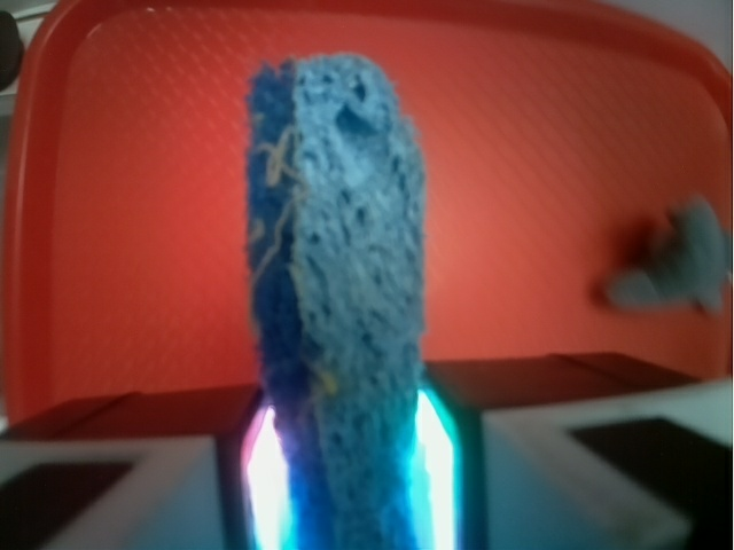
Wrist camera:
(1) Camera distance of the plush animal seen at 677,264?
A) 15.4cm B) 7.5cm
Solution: A)
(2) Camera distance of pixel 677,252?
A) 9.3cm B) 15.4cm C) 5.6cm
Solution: B)
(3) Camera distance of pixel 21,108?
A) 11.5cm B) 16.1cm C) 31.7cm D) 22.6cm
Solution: B)
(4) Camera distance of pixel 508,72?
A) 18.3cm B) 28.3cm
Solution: A)
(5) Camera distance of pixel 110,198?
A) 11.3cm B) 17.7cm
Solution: B)
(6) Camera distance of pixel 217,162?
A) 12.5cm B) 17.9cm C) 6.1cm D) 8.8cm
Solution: B)
